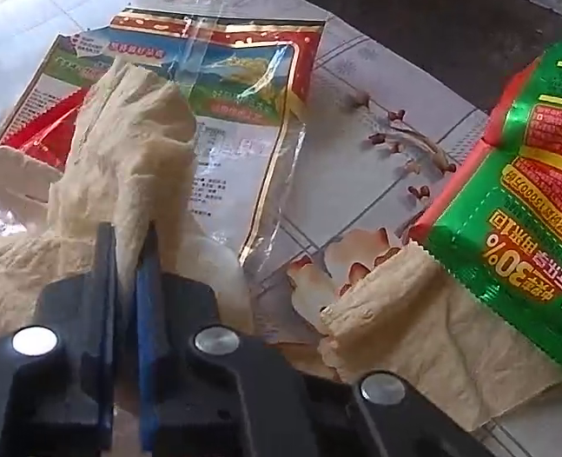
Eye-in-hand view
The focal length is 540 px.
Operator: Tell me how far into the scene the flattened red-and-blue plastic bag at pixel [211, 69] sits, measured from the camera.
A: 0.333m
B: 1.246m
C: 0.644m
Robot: A
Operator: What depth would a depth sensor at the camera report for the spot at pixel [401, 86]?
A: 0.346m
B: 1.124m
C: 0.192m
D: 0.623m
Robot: A
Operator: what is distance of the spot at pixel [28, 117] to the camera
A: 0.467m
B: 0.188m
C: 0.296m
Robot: C
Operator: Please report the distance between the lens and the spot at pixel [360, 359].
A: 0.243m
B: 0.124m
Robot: A
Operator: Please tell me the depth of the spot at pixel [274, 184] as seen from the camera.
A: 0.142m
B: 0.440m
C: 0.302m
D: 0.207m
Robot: C
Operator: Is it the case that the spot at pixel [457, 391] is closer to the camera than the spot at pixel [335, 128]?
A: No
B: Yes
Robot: B
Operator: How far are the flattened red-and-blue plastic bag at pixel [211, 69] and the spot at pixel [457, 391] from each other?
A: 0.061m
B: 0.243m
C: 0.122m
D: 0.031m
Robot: B
